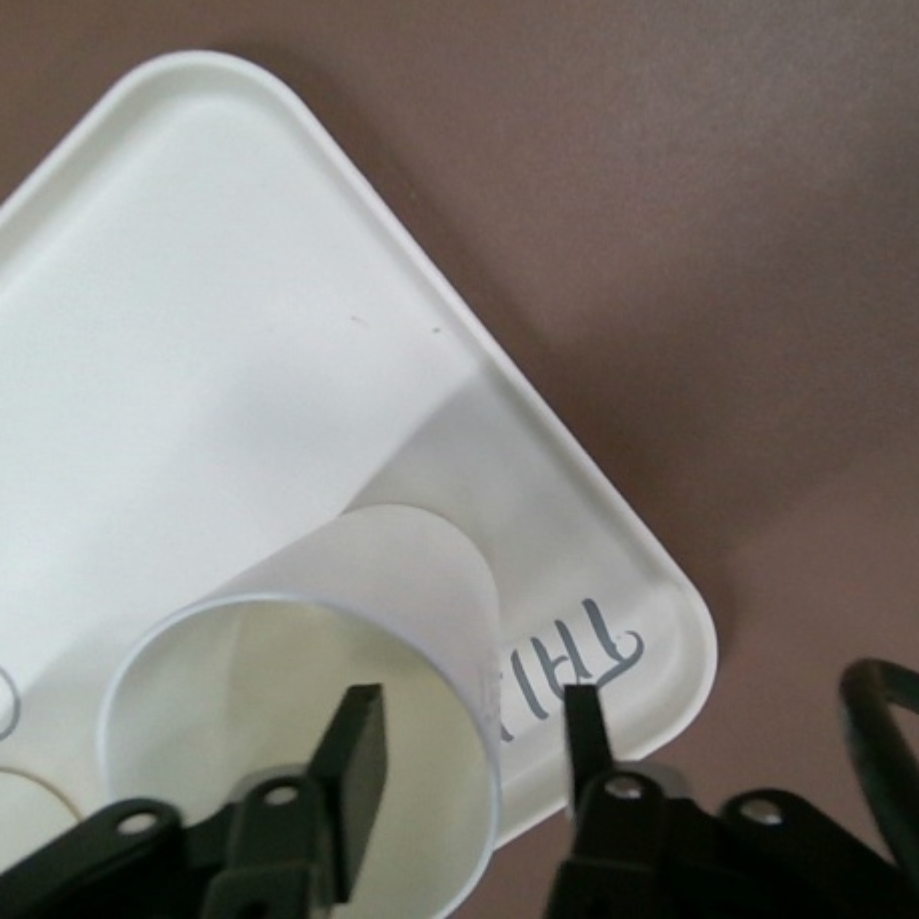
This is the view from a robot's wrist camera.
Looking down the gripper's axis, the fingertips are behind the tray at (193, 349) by 5.8 centimeters.
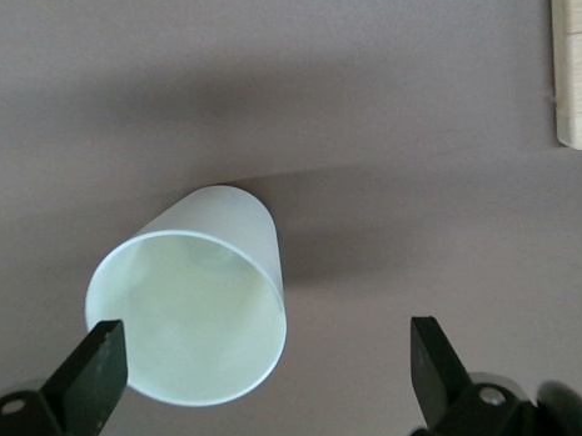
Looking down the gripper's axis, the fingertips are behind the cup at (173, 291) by 6.0 centimeters.
